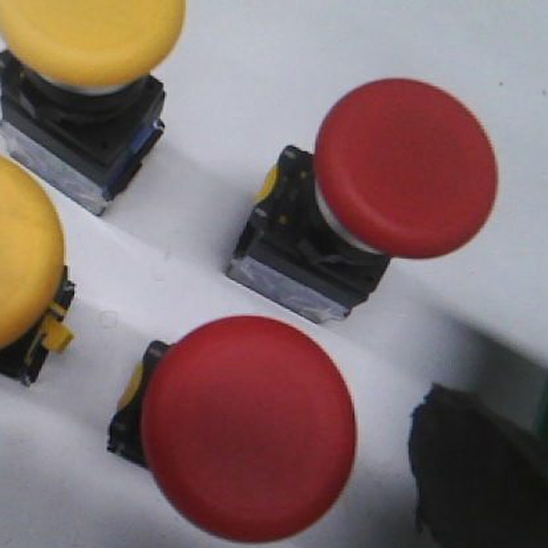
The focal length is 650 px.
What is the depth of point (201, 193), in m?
0.20
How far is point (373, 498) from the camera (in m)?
0.19
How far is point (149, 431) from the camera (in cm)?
11.2
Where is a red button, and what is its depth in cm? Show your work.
Pixel: (250, 414)
Opposite edges: (248, 317), (248, 540)
Size in pixels = 540 - 317 = 223 px
Actual size ≈ 3.8 cm
Distance from the camera = focal length × actual size / size in pixels = 650 × 3.8 / 223 = 11.1 cm
